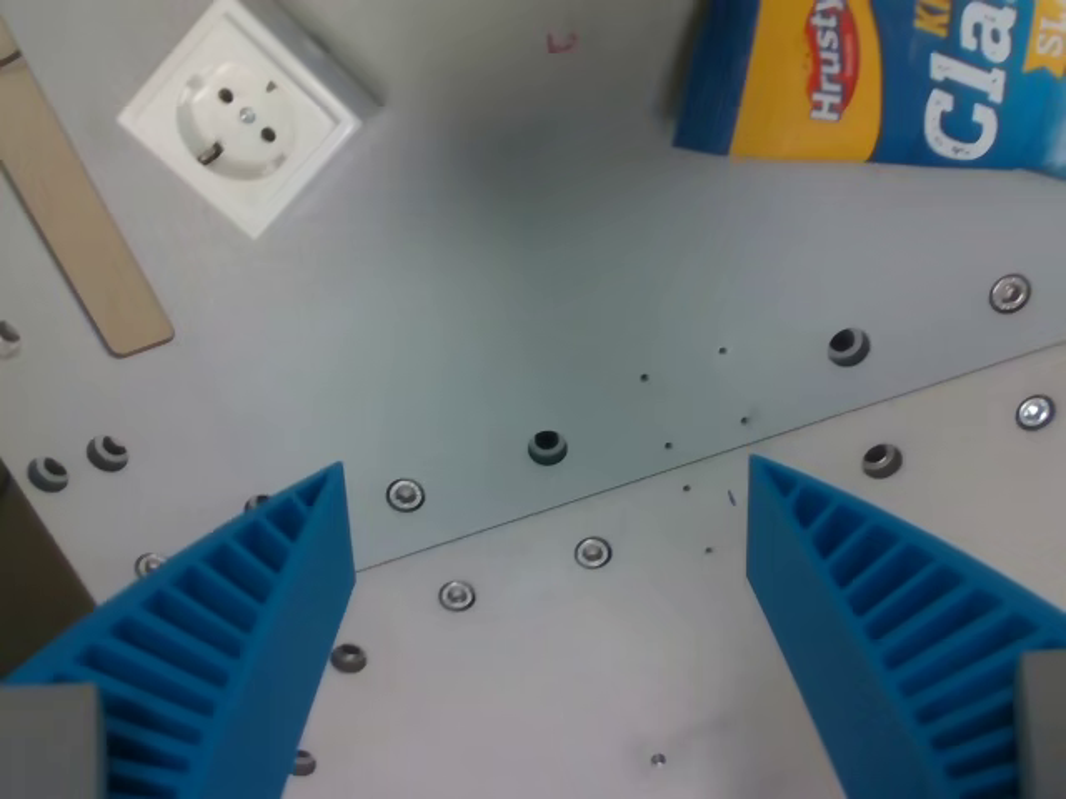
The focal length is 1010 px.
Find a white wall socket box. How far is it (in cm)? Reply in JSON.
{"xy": [250, 107], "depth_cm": 36.1}
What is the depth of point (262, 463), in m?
0.458
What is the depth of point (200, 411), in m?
0.447
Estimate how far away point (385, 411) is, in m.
0.449
